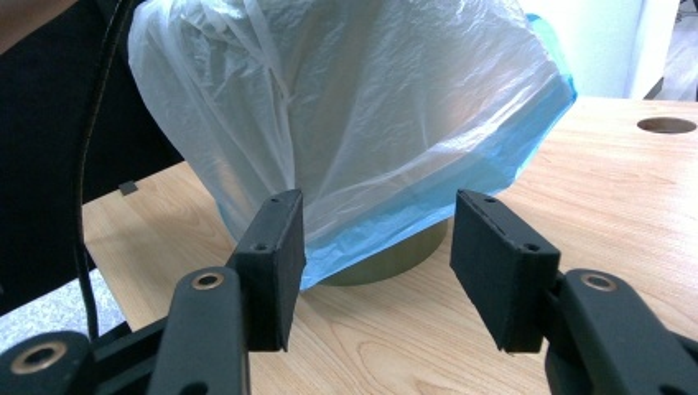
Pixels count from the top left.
How far is the point at (435, 336) to the bin at (387, 260)? [cm]
6.1 cm
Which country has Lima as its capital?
Lima is the capital of Peru.
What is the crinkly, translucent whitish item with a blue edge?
A plastic bag
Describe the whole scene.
A translucent white plastic bag with a blue edge hangs over an olive-green round object on a light wood-grain table. Two black gripper fingers reach in from the bottom of the view. A dark cable and dark material are at the left, and the table has a round hole near its far right side.
Along the viewing direction, how far away is the bin at (387, 260)? [cm]
25.8 cm
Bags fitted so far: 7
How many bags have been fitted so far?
7 bags
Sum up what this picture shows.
A black two-fingered gripper faces a blue-edged plastic bag draped over an olive-green round object on a wooden-looking table.
